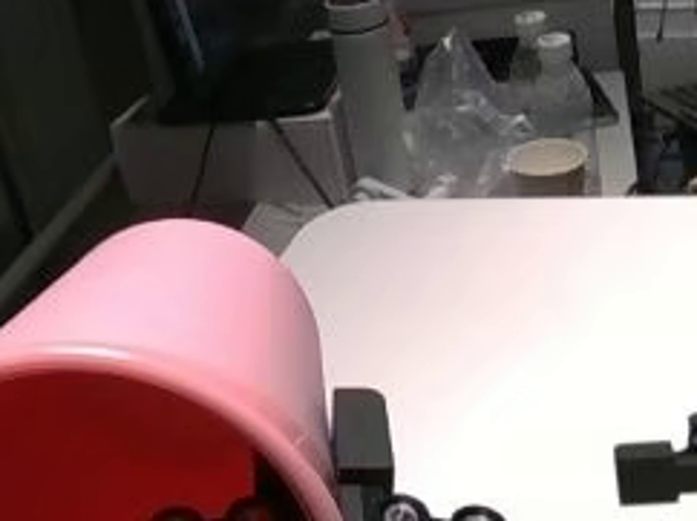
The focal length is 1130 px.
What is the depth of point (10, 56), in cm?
144.2
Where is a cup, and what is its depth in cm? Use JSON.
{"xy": [545, 165], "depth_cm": 97.2}
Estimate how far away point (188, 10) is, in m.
1.012
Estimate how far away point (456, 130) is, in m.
1.131
